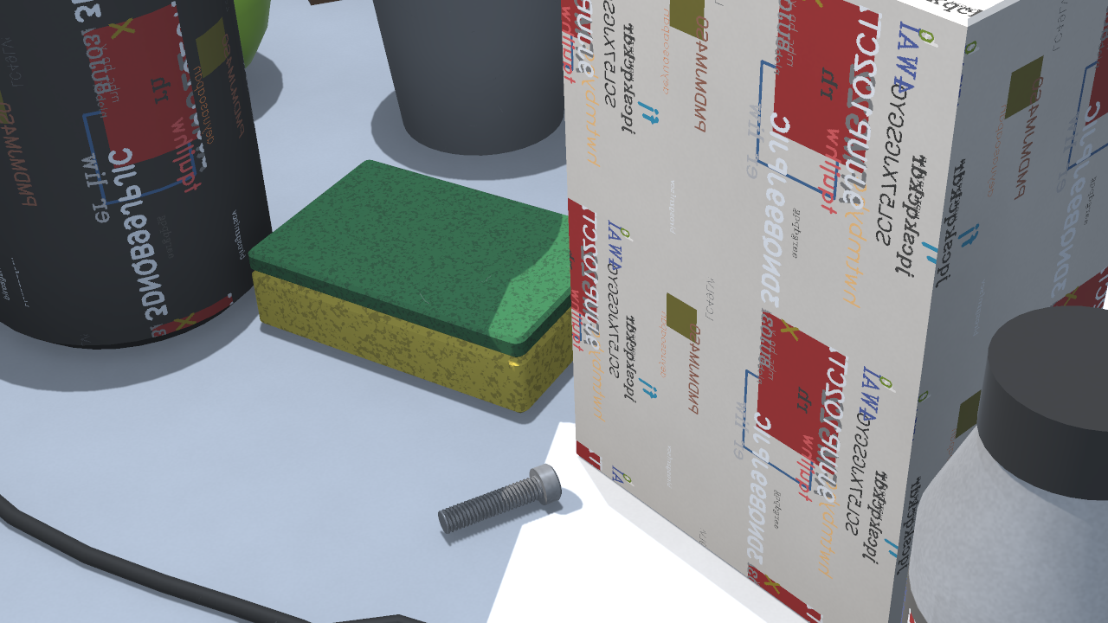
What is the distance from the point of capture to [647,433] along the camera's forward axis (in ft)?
1.18

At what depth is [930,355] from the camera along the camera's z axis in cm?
28.0

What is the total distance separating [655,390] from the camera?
348 millimetres

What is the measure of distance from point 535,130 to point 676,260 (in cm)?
19.6

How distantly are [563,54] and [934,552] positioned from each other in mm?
133

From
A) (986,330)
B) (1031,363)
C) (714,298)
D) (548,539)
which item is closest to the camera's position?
(1031,363)

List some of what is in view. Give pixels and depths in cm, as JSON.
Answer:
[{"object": "sponge", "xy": [426, 282], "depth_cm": 40.7}]

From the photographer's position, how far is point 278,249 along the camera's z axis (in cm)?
42.2

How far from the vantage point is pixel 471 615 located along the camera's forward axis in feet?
1.14

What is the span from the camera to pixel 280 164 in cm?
50.8

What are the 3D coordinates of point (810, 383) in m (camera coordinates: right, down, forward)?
(0.050, 0.014, 0.306)

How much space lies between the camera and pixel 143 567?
1.169 ft

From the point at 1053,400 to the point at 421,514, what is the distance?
0.18m

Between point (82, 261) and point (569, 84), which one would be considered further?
point (82, 261)

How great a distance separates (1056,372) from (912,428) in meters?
0.06

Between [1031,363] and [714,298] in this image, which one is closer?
[1031,363]

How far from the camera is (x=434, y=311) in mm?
397

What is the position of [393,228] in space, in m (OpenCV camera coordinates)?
(-0.044, -0.023, 0.429)
